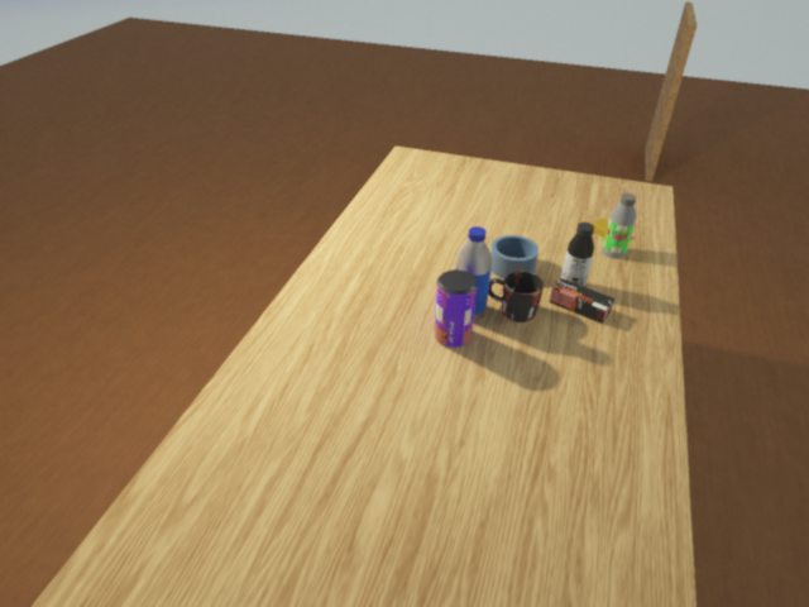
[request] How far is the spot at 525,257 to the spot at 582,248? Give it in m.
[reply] 0.161
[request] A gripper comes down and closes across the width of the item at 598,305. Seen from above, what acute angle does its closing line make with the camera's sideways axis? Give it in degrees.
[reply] 55
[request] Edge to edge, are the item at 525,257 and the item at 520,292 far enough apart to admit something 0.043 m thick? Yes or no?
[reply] yes
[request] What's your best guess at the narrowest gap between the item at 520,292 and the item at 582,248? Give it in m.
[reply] 0.080
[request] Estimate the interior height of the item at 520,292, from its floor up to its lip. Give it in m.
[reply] 0.063
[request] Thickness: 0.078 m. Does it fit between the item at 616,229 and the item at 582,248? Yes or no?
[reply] yes
